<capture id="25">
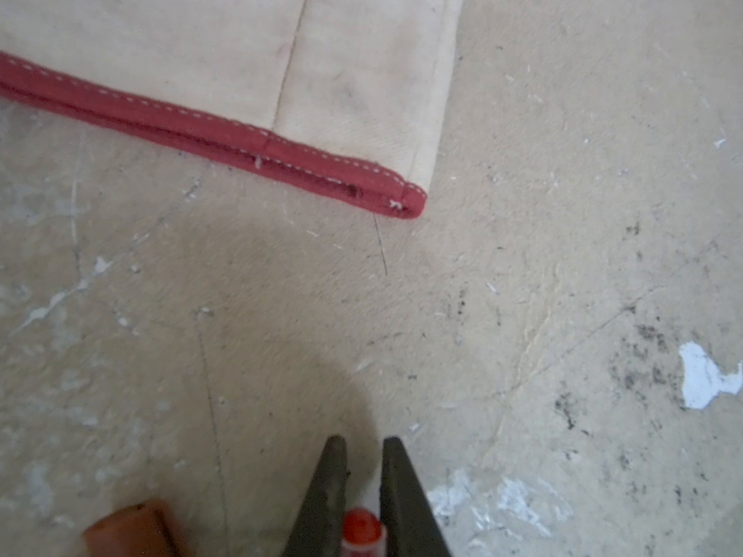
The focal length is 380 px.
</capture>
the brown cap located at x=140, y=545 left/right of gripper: left
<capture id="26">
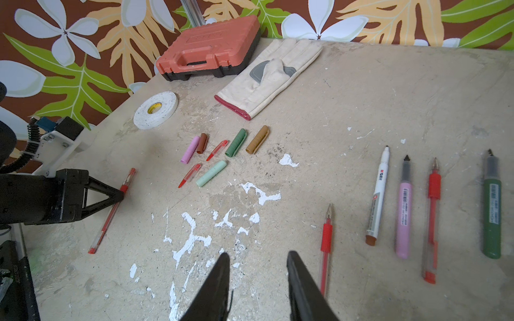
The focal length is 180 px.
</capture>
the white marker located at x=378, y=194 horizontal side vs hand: right
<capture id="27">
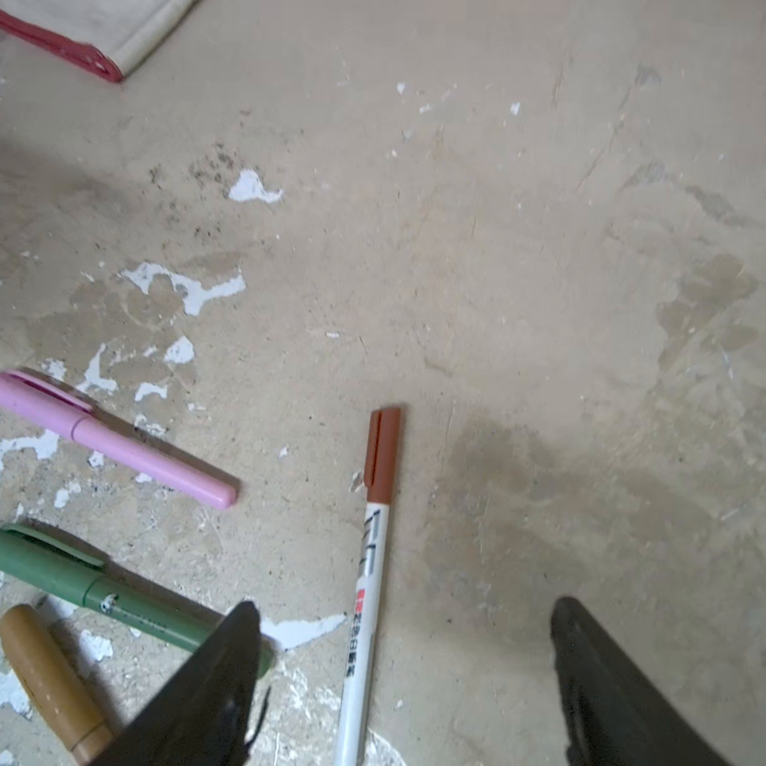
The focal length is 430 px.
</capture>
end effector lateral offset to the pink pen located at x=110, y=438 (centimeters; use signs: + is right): -14
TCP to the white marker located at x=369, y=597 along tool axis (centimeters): 6
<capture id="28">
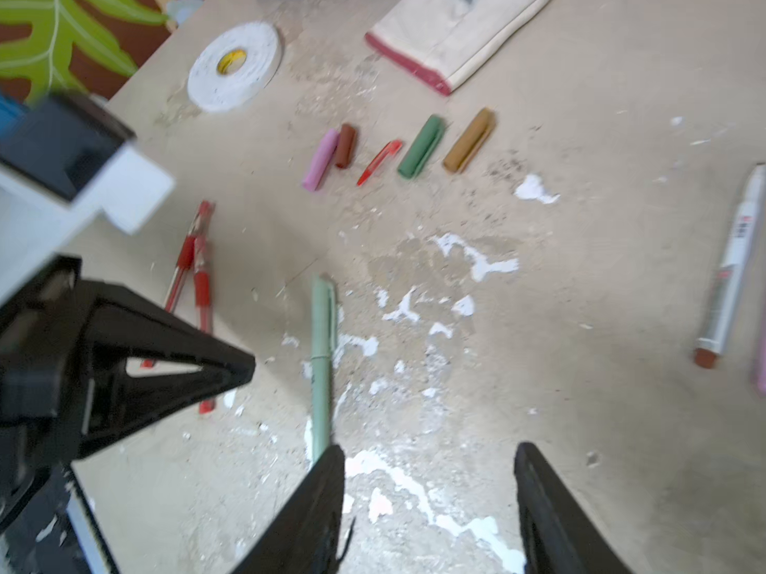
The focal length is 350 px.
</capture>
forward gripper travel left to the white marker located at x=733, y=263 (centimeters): 12
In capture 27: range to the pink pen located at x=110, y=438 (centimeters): 20
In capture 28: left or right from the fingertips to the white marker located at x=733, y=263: right
